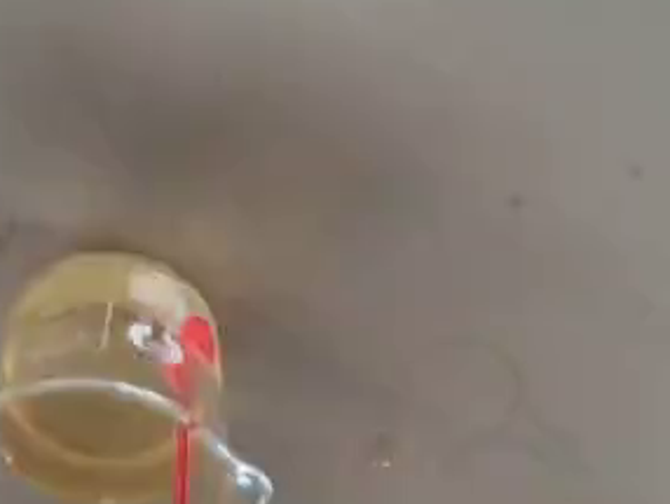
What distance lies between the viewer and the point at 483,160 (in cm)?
28.4

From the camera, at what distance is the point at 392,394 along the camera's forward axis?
31.0 cm

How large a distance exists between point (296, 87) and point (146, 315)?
81mm

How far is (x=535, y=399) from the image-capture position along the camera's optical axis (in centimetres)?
31.7

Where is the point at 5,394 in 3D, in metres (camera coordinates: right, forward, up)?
(-0.074, 0.196, -0.032)

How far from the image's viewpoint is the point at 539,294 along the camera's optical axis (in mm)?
303

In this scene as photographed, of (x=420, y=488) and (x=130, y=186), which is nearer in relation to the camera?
(x=130, y=186)

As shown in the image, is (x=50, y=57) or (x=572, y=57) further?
(x=572, y=57)

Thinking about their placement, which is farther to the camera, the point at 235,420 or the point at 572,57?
the point at 235,420

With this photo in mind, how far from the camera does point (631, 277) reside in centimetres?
30.5

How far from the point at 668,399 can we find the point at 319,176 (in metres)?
0.147

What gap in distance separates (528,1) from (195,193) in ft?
0.364

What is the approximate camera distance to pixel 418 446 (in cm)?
31.9

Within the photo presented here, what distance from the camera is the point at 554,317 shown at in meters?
0.307

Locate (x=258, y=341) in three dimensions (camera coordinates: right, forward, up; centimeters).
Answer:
(-2.5, 29.6, -2.9)

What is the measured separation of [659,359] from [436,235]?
3.61 inches

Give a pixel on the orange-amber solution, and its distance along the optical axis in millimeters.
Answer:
[104, 446], 277 millimeters

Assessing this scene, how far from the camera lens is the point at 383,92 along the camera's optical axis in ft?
0.893
